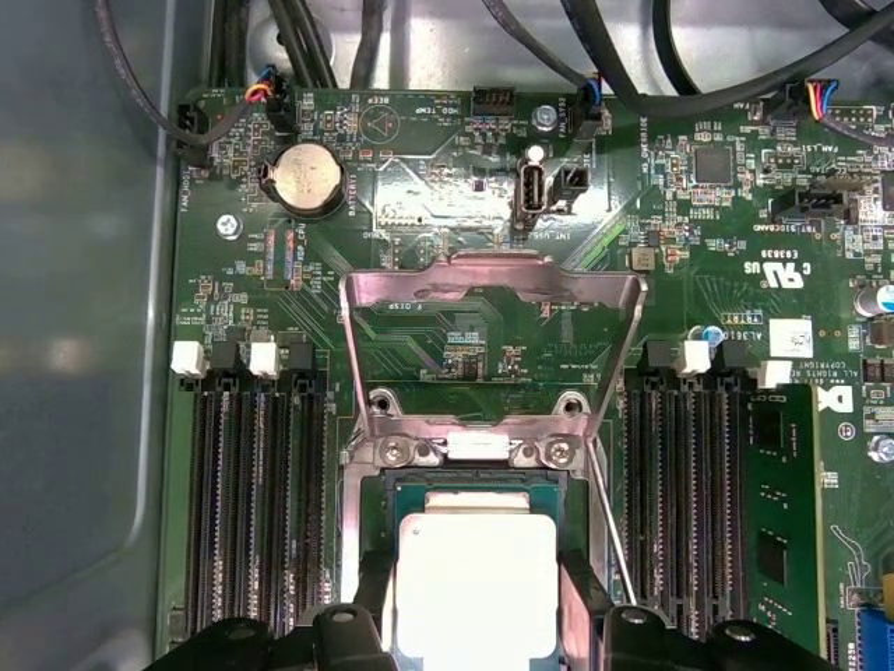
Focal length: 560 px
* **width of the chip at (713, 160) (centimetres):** 1.1
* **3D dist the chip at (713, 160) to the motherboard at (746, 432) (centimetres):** 8.2
